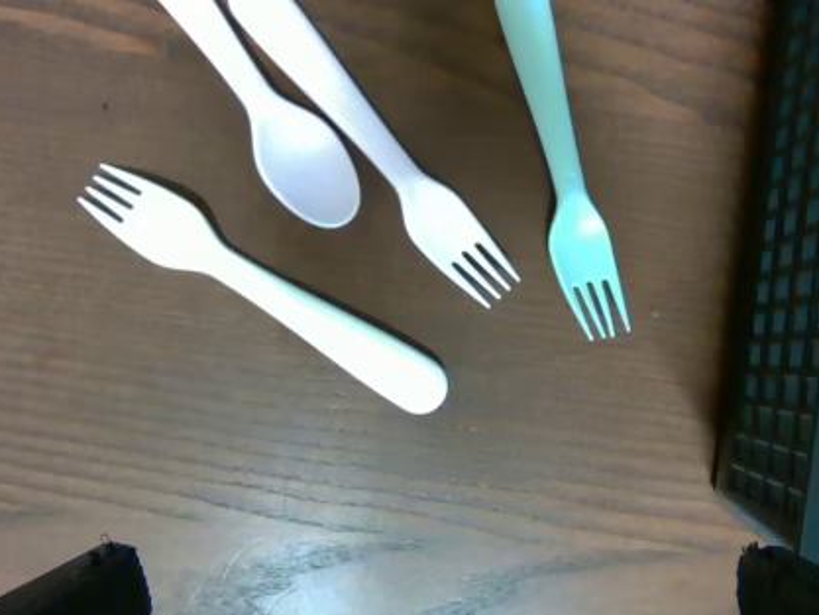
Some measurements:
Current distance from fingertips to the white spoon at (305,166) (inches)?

Distance is 7.6 inches.

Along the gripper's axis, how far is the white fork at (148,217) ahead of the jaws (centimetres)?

I'd say 17.1 centimetres.

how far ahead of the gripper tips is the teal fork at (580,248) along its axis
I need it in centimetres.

Looks like 17.9 centimetres.

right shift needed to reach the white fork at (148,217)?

nope

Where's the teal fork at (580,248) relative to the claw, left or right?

It's right for the teal fork at (580,248).

